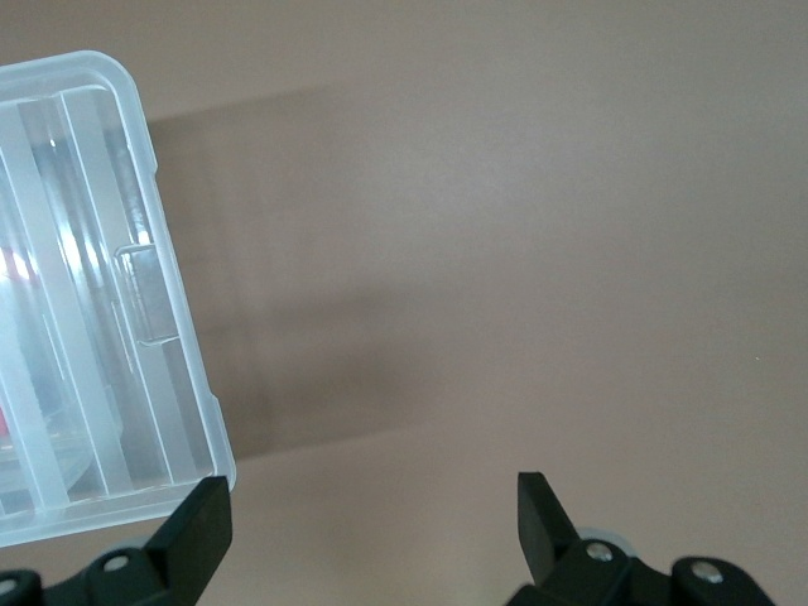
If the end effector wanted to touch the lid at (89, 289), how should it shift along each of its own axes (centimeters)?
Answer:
left 29.0; up 3.9; forward 30.8
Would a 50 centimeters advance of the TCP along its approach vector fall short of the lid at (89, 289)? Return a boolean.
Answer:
False
